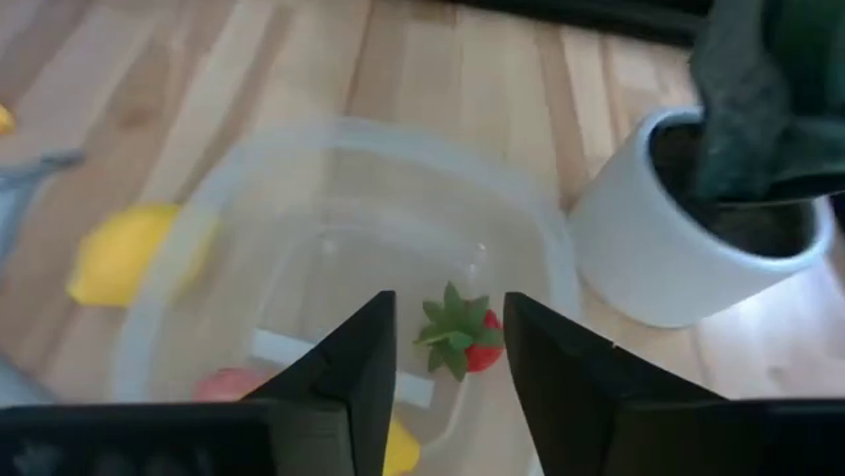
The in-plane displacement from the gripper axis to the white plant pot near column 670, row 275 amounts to 11 cm to the right and 3 cm down.
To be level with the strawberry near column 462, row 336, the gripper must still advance 6 cm.
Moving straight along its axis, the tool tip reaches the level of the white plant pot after 8 cm.
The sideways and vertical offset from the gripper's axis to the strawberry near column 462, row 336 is 1 cm to the right and 4 cm down.
